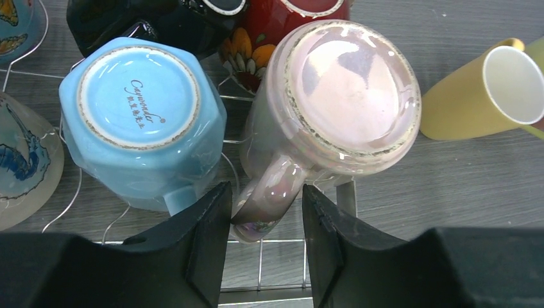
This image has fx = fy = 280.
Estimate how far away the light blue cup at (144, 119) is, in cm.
12.4
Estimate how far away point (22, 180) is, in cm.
15.5
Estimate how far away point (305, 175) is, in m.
0.134
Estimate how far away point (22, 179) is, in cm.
15.4
